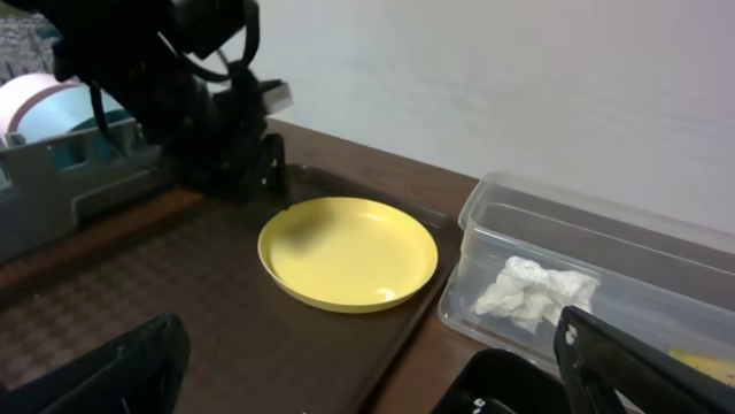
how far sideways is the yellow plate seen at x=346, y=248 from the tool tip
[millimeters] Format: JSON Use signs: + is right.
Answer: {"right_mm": -21}
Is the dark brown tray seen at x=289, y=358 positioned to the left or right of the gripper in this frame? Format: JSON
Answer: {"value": "left"}
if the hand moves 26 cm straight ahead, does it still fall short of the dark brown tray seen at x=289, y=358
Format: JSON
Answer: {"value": false}
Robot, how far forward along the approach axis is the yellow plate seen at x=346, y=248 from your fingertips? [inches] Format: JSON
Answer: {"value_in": 11.0}
